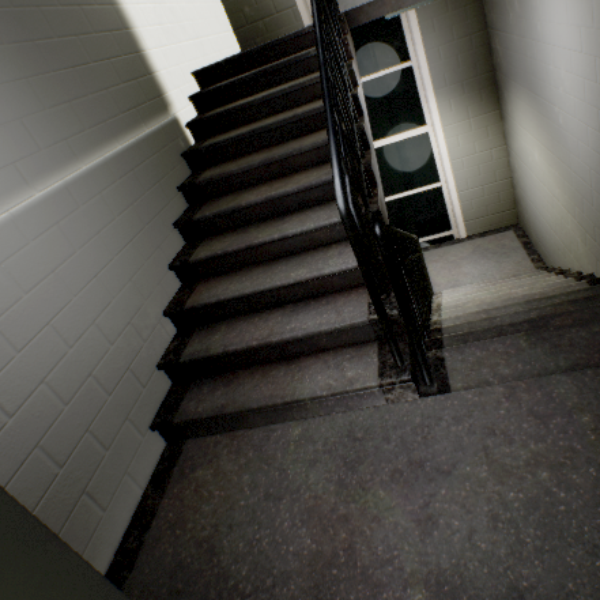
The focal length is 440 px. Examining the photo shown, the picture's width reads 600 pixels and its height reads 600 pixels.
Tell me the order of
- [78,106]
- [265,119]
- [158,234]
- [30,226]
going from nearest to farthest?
[30,226] → [78,106] → [158,234] → [265,119]

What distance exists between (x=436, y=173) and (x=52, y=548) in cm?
617

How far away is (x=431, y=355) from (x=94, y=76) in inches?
106

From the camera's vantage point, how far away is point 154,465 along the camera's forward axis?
261 centimetres

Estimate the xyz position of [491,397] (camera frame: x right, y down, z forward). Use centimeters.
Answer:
(92, 46, 207)

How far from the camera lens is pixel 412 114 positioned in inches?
224

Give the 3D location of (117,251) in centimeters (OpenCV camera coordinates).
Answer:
(-106, -30, 265)

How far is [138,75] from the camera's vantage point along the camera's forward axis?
10.4ft

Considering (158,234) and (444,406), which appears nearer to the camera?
(444,406)

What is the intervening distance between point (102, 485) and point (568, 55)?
3.90 metres

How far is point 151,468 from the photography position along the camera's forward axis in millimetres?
2591

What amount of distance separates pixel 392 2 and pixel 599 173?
89.7 inches

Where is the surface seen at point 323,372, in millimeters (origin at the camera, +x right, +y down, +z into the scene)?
(136, 376, 2412)

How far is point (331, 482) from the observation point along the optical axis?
2.08 metres

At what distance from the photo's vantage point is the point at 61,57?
2.50 m

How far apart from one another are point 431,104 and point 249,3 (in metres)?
2.62

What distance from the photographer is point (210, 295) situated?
286cm

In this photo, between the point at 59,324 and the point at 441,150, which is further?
the point at 441,150

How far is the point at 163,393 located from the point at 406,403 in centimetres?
146

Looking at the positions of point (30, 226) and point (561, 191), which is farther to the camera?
point (561, 191)

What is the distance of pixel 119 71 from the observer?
297 centimetres

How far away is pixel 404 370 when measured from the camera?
7.16ft

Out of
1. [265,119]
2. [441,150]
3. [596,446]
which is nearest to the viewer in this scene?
[596,446]
